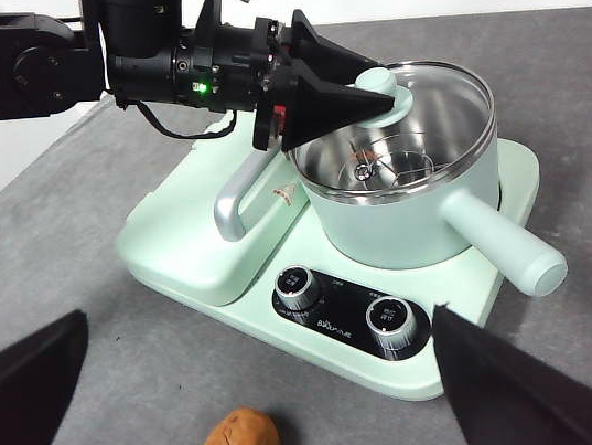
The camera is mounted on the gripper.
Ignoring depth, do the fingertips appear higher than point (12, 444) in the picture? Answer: Yes.
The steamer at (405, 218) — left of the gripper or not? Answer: no
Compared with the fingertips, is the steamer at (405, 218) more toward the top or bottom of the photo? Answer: The steamer at (405, 218) is nearer the top of the photo than the fingertips.
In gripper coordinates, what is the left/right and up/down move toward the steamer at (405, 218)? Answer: Shift 0.104 m right and 0.065 m down.
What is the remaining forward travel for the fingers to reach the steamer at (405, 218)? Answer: Still 0.223 m.
